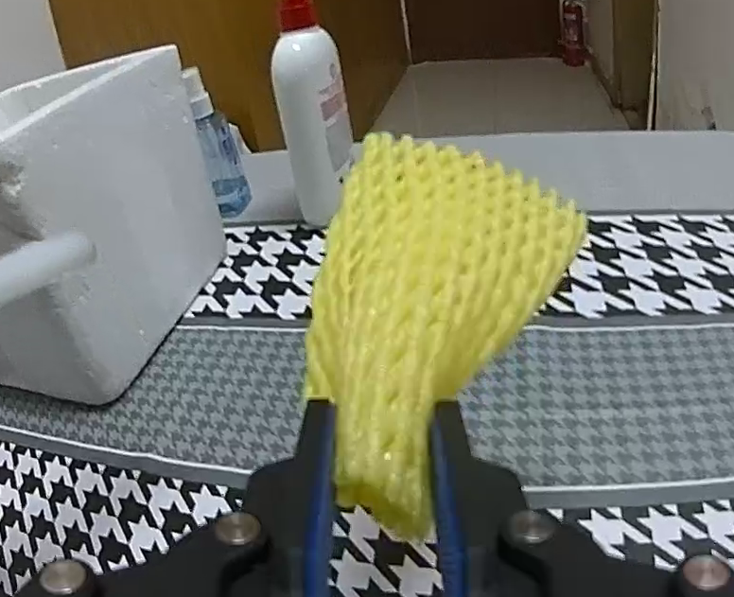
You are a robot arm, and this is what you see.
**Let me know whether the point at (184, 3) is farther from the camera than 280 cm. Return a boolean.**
false

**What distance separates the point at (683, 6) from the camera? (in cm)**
141.6 cm

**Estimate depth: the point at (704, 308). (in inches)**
11.7 in

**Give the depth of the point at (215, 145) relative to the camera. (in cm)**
45.4 cm

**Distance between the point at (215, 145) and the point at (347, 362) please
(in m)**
0.373 m

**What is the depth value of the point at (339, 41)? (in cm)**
226.2 cm

